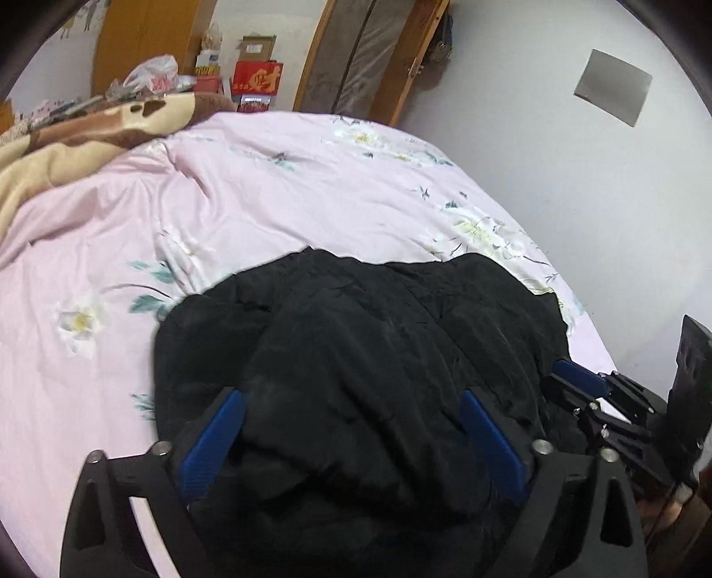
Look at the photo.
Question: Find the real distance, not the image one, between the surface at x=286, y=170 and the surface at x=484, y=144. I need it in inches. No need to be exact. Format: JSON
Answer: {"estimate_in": 60}

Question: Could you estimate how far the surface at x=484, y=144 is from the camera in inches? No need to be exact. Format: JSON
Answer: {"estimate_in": 54}

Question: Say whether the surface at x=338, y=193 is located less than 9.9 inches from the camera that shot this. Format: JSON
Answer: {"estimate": false}

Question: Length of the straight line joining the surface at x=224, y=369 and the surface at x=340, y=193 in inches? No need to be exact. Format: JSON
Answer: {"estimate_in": 16}

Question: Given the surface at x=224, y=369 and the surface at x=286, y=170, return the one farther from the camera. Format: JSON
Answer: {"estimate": "surface at x=286, y=170"}

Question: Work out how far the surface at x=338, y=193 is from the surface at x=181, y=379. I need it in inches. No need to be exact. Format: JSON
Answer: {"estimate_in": 16}

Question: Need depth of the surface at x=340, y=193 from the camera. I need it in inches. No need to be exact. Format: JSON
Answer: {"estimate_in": 19}

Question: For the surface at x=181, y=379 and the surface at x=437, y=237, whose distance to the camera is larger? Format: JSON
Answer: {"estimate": "surface at x=437, y=237"}

